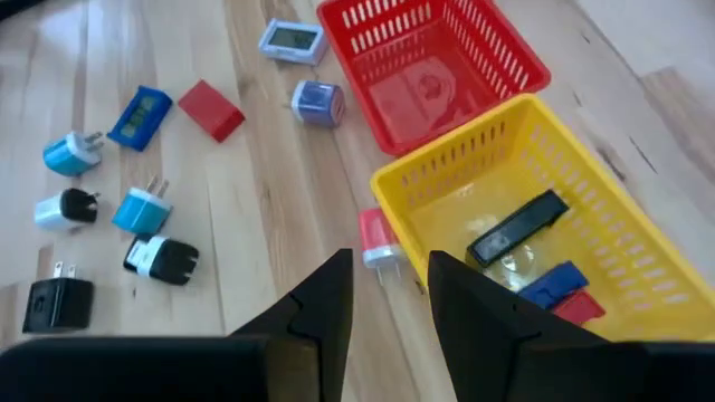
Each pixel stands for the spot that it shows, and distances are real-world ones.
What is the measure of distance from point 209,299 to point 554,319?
0.270 metres

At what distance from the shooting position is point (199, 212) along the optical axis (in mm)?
313

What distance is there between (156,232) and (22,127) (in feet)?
0.825

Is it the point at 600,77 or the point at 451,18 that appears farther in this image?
the point at 451,18

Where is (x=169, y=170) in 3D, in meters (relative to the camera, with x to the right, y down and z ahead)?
(-0.177, -0.031, 0.338)

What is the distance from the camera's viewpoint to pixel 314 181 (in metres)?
0.298

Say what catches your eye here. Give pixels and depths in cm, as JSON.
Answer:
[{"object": "yellow basket", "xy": [626, 240], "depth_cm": 19.4}]

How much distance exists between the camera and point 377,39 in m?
0.321

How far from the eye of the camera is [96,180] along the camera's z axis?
354 mm

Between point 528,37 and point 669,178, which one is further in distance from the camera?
point 528,37

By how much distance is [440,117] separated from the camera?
0.959 ft

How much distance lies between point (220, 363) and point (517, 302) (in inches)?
2.29

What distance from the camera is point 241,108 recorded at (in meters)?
0.346

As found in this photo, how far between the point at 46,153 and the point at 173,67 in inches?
5.79

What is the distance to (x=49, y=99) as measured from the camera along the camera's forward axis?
416mm

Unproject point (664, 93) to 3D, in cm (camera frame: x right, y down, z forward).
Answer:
(22.2, -8.0, 26.0)

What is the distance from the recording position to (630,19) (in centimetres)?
28.7
